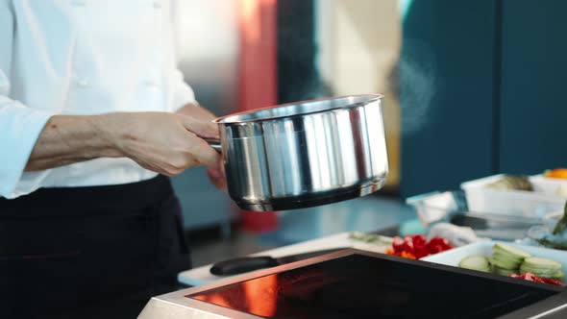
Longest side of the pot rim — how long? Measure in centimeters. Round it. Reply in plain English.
The true length of the pot rim, not its pixel size, is 20 cm.
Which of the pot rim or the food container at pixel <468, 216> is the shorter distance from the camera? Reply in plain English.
For the pot rim versus the food container at pixel <468, 216>, closer to the camera is the pot rim.
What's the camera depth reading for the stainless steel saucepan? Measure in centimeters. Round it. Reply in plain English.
The image puts the stainless steel saucepan at a depth of 121 cm.
